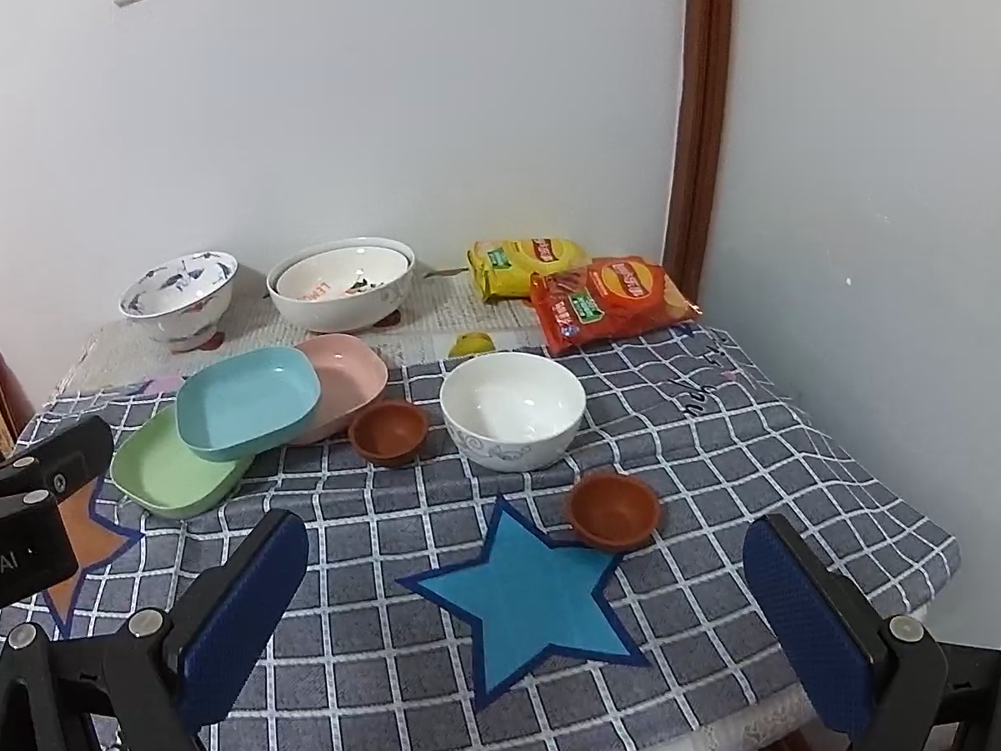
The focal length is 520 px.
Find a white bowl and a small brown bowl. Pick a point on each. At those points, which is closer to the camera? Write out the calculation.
White bowl: at (513, 412), depth ≈ 47.7 cm
Small brown bowl: at (610, 509), depth ≈ 39.5 cm
Comparison: 39.5 < 47.7
Closer: small brown bowl
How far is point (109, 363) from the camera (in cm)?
54.1
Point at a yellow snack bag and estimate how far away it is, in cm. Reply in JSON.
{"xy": [504, 268], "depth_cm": 66.5}
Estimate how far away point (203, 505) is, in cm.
35.4
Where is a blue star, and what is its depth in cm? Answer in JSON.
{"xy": [532, 600], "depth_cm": 33.6}
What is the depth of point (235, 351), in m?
0.57
